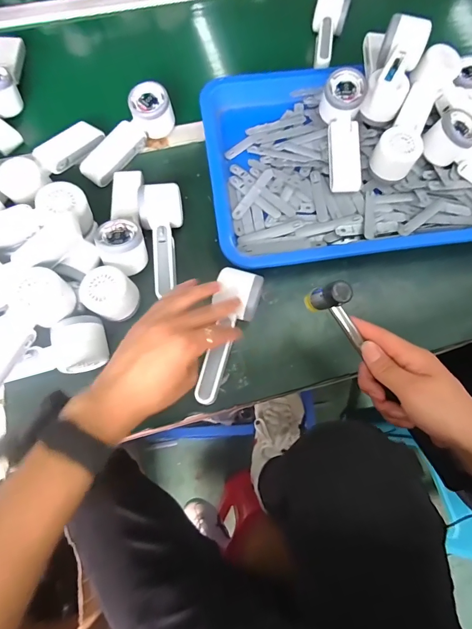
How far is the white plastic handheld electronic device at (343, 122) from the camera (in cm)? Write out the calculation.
Endpoints: (343, 68), (338, 193)
Actual size: about 18.2 cm
Apparent size = sqrt((343 - 338)^2 + (193 - 68)^2) = 125 px
Focal length: about 360 px
Distance = focal length * actual size / apparent size = 360 * 18.2 / 125 = 52.4 cm
